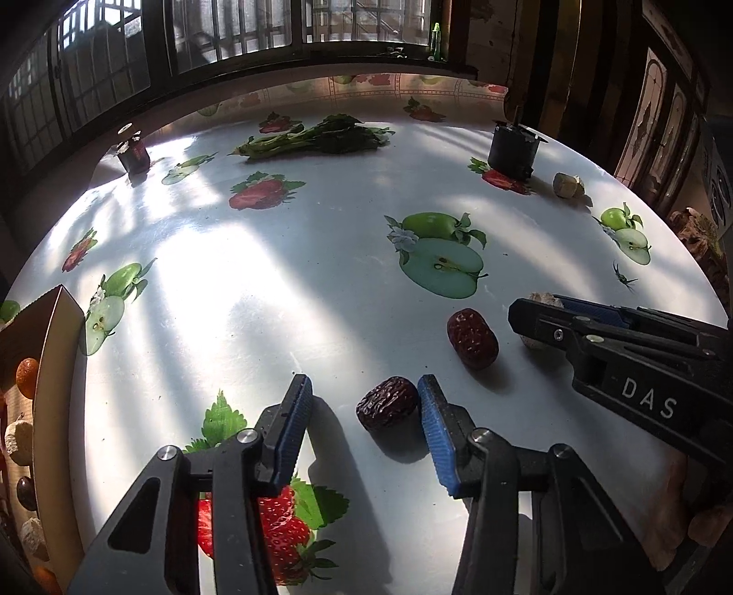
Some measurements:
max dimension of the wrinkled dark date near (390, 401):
3 cm.
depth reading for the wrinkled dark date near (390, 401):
11 cm.
